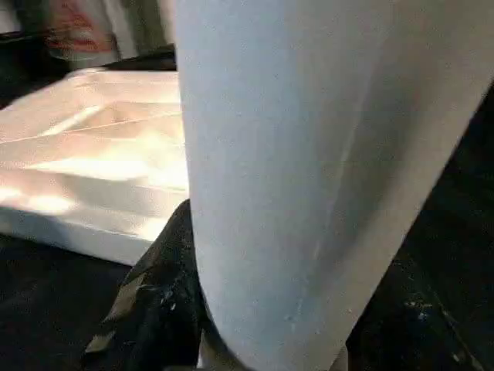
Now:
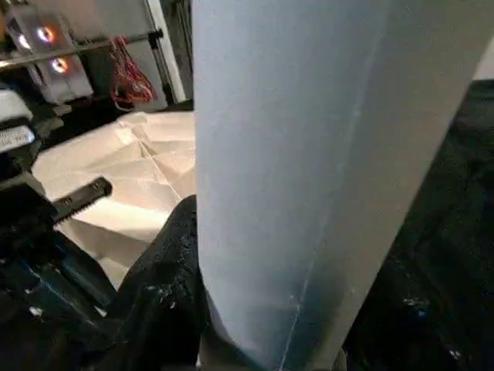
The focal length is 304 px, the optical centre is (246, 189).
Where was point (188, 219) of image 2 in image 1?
on the gripper
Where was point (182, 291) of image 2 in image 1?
on the gripper
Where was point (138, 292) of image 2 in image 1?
on the gripper
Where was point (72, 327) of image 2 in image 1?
hidden
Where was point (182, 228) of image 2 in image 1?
on the gripper
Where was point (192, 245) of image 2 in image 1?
on the gripper
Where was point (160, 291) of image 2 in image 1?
on the gripper
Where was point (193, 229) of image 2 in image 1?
on the gripper
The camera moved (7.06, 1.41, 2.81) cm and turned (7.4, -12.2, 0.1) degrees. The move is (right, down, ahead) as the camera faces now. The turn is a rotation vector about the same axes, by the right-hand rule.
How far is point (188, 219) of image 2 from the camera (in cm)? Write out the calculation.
In image 1: it moves with the camera, so can't triangulate
Estimated depth ≈ 8.3 cm
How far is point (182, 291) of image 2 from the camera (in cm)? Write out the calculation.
In image 1: it moves with the camera, so can't triangulate
Estimated depth ≈ 6.5 cm
